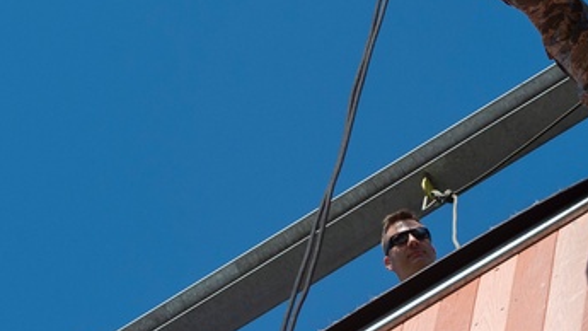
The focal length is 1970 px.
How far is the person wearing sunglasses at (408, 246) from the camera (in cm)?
907.8
